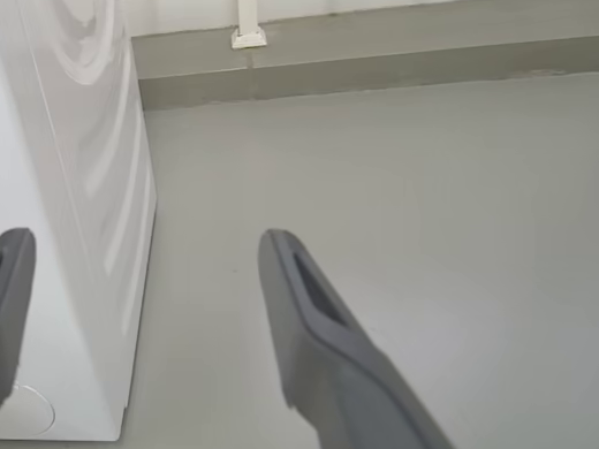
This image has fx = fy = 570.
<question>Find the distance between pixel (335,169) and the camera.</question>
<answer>~103.4 cm.</answer>
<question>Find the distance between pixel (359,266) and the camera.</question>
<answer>~84.1 cm.</answer>
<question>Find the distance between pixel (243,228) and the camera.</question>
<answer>~90.5 cm.</answer>
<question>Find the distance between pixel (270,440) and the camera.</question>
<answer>~62.2 cm.</answer>
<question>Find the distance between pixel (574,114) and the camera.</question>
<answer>~116.1 cm.</answer>
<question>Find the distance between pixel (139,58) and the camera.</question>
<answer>~126.4 cm.</answer>
